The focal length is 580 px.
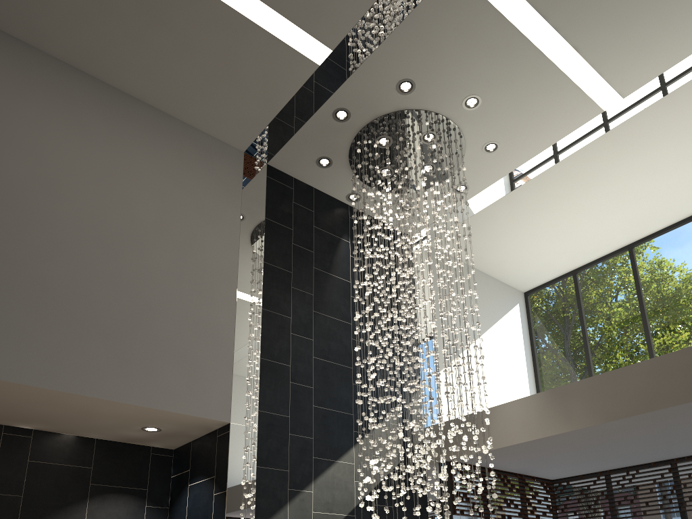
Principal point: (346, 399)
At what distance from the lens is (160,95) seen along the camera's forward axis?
5.74 m

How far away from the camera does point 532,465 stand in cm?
755

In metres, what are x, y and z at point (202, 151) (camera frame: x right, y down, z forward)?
(-1.51, -2.60, 6.11)

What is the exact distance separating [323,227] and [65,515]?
4230 millimetres

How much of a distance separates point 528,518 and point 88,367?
19.2ft

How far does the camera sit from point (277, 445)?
226 inches

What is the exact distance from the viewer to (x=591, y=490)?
26.4 ft

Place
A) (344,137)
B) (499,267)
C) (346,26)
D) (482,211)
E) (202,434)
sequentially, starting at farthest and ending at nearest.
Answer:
(499,267), (482,211), (344,137), (202,434), (346,26)

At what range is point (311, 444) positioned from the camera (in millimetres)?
6027

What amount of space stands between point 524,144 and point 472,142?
58cm

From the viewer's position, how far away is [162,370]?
5.18m

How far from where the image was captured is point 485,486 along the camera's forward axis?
756 centimetres

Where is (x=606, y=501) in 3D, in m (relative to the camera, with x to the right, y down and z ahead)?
(3.53, 1.38, 7.89)

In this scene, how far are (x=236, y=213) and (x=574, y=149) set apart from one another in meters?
3.83

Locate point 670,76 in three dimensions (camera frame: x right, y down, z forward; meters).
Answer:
(3.12, -3.12, 5.61)

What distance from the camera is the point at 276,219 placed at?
6.52 metres

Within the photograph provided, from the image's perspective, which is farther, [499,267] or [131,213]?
[499,267]

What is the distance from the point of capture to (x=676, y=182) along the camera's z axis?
708 centimetres

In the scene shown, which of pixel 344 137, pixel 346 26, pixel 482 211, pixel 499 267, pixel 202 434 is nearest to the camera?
pixel 346 26

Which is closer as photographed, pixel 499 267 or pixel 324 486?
pixel 324 486

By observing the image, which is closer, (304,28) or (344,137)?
(304,28)

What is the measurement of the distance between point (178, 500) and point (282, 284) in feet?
8.34

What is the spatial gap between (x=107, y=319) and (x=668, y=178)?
21.5 ft
